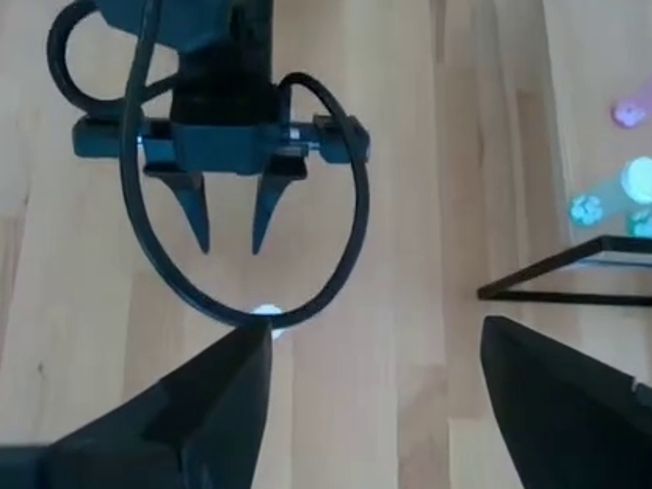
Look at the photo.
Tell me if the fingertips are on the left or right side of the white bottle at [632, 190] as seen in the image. left
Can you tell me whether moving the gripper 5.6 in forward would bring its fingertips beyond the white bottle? nope
